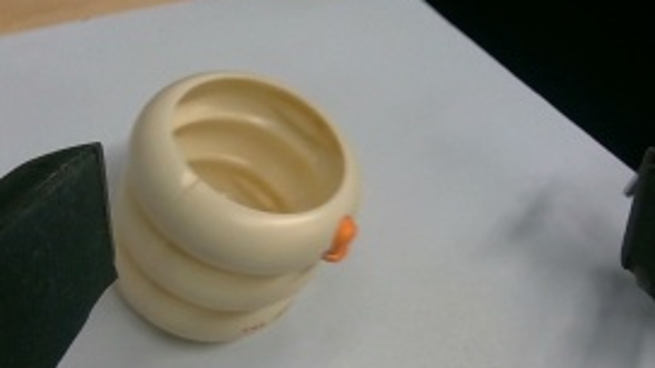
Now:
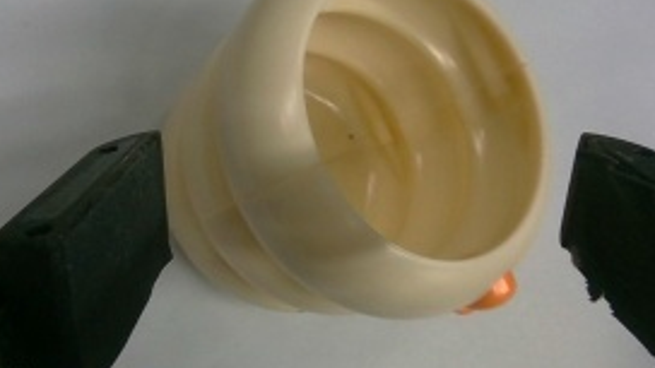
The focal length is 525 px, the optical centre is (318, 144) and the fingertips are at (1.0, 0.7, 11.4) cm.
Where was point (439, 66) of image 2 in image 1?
[269, 130]
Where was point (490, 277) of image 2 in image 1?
[335, 222]
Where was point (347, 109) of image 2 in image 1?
[237, 195]
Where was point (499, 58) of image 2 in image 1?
[304, 113]
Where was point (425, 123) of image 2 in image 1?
[286, 177]
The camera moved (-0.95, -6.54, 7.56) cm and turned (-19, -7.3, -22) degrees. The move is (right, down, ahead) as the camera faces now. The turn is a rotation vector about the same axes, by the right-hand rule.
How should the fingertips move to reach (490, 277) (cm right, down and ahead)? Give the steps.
Same point in image 1: (335, 222)
Lens distortion: small
With the camera's turn undone = (335, 222) rotated by (19, 7.3, 22) degrees = (404, 64)
Disparity in y = 64 - 277 = -213 px
Pixels from centre = 64 - 144 = -80 px
Depth = (focal length * move down - pixels from centre * move ahead) / disparity = (525 * (-6.54) - (-80) * 7.56) / (-213) = (-3433.5 - (-604.8)) / (-213) = -2828.7 / (-213) = 13.3 cm
Right of the camera = (x - centre x) * depth / focal length = (490 - 318) * 13.3 / 525 = 4.4 cm
Down from the camera = (y - centre y) * depth / focal length = (277 - 144) * 13.3 / 525 = 3.4 cm
From the fingertips = (right, down, depth) - fingertips = (4.4, 3.4, 13.3) - (1.0, 0.7, 11.4) = (3.4, 2.7, 1.9) cm
Between the fingers? no
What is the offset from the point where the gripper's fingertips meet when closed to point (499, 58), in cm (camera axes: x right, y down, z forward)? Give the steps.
Same point in image 1: (304, 113)
Lens distortion: small
With the camera's turn undone = (304, 113) rotated by (19, 7.3, 22) degrees = (421, -58)
Disparity in y = -58 - 58 = -116 px
Pixels from centre = -58 - 144 = -202 px
Depth = (focal length * move down - pixels from centre * move ahead) / disparity = (525 * (-6.54) - (-202) * 7.56) / (-116) = (-3433.5 - (-1527.12)) / (-116) = -1906.38 / (-116) = 16.4 cm
Right of the camera = (x - centre x) * depth / focal length = (499 - 318) * 16.4 / 525 = 5.7 cm
Down from the camera = (y - centre y) * depth / focal length = (58 - 144) * 16.4 / 525 = -2.7 cm
From the fingertips = (right, down, depth) - fingertips = (5.7, -2.7, 16.4) - (1.0, 0.7, 11.4) = (4.7, -3.4, 5.0) cm
Between the fingers? no
